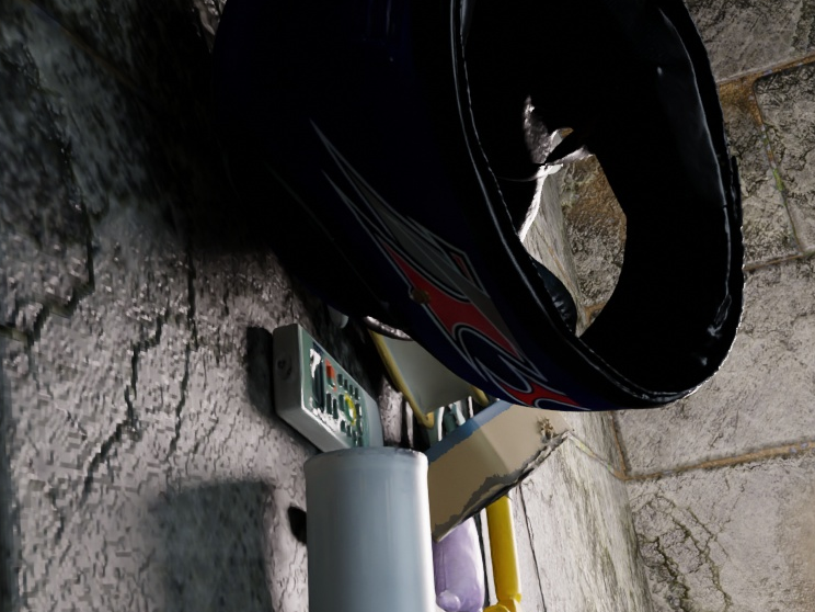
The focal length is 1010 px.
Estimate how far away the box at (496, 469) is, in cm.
75.5
